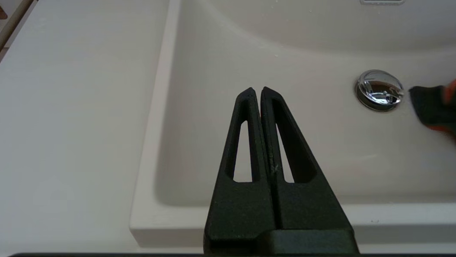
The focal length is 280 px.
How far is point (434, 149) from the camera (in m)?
0.40
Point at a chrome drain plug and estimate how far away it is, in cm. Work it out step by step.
Position in the image: (379, 90)
Opposite edges: (356, 83), (401, 98)
Size in pixels = √((401 - 356)² + (98 - 83)²) = 47 px
Real size ≈ 7.1 cm
Distance from the camera = focal length × real size / size in pixels = 280 × 7.1 / 47 = 42.3 cm
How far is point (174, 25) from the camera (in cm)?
33.0
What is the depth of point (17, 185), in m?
0.32
